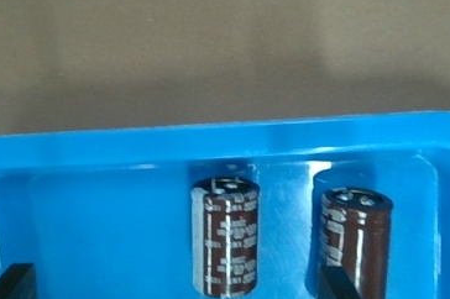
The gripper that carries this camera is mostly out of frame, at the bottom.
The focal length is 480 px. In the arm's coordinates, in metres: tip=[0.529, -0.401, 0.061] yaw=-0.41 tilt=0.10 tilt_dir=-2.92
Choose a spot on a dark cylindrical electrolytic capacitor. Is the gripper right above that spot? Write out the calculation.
Dark cylindrical electrolytic capacitor: pixel (224, 200)
Going straight down, the gripper lands at: (191, 240)
Error right in the image ≈ 0.015 m
Error up in the image ≈ 0.020 m
Image right, in the arm's axes = (cos(yaw), sin(yaw)) = (cos(-0.41), sin(-0.41)) = (0.917, -0.399)
Image up, in the arm's axes = (-sin(yaw), cos(yaw)) = (0.399, 0.917)
Move = error right × image right + error up × image up = 0.015 × (0.917, -0.399) + 0.020 × (0.399, 0.917) = (0.022, 0.012) m
Goal = tip + move = (0.529, -0.401) + (0.022, 0.012) = (0.551, -0.389) m
Distance to move = √(0.022² + 0.012²) = 0.025 m
Lined up (within 0.02 m)? 0.025 ≥ 0.02, so no
